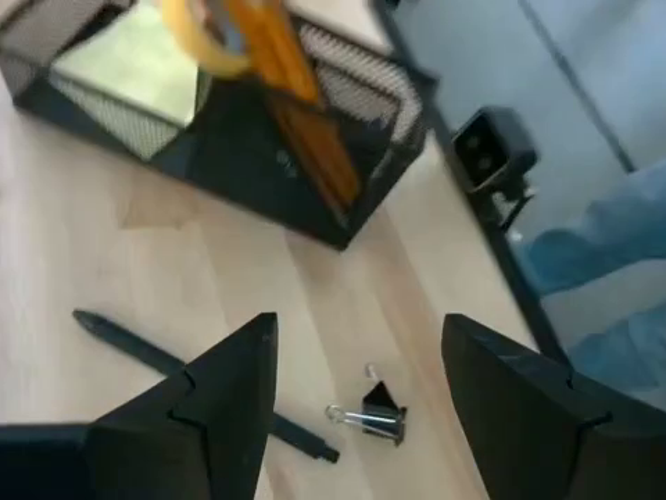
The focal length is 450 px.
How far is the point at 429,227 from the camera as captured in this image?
30.8 cm

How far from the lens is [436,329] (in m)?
0.275

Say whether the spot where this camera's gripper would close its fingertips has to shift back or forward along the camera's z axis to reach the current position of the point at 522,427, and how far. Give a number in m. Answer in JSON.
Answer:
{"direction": "back", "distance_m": 0.038}

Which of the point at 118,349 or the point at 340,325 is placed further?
the point at 340,325

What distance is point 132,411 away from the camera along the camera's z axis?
2.37 inches

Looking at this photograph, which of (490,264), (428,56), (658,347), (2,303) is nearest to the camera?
(2,303)

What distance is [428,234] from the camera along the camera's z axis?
305 millimetres

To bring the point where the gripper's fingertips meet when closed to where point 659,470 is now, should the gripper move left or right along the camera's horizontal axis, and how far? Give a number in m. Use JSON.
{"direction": "right", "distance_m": 0.027}

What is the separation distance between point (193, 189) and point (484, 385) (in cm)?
21.7

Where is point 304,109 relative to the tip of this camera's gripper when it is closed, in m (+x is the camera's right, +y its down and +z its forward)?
(-0.020, -0.082, 0.088)

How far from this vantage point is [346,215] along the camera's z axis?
0.256 m

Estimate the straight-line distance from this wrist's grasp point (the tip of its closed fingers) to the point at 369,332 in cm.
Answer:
15.4

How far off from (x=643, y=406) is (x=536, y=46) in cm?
238.6

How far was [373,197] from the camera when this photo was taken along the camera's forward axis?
0.242 m

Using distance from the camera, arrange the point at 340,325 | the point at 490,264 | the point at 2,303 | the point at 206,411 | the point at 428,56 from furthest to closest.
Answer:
the point at 428,56 > the point at 490,264 > the point at 340,325 > the point at 2,303 > the point at 206,411

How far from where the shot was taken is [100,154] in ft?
0.825

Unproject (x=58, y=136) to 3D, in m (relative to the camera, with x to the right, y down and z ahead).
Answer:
(-0.155, -0.064, 0.248)

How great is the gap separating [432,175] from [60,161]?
0.238 m

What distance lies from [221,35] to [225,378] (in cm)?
13.0

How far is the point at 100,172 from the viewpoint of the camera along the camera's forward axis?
247 millimetres

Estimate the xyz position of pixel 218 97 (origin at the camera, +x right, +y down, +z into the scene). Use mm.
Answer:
(-51, -68, 200)

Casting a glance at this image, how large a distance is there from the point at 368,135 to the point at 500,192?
0.142 metres

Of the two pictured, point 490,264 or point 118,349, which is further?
point 490,264

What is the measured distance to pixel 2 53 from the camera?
0.213 meters

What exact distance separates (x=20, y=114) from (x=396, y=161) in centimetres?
21.1

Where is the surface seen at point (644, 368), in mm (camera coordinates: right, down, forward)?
(573, 218, 832)

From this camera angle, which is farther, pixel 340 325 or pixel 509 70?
pixel 509 70
